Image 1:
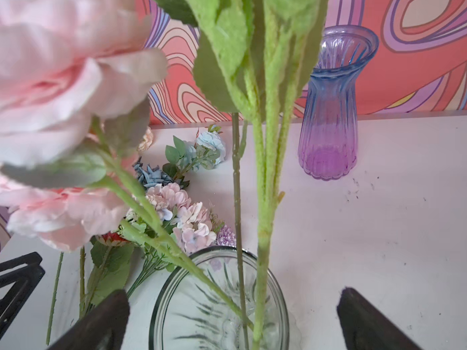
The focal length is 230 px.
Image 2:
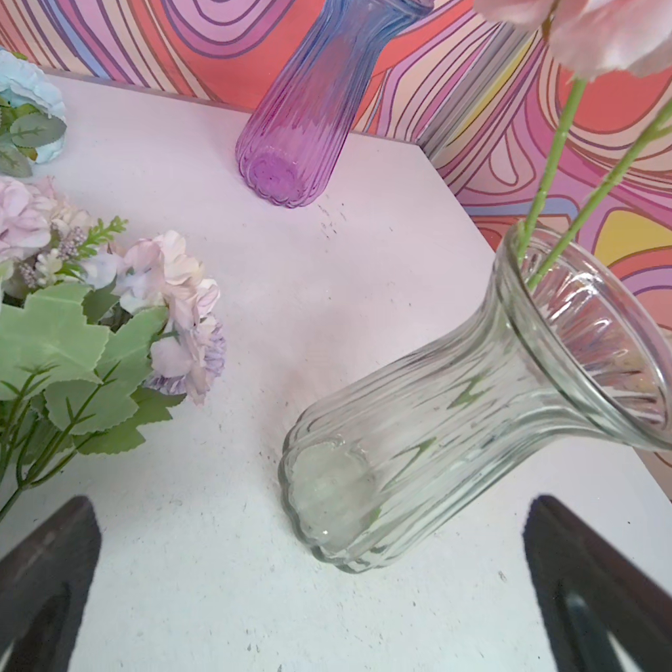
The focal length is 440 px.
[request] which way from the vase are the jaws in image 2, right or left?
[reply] left
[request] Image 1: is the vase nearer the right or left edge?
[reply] right
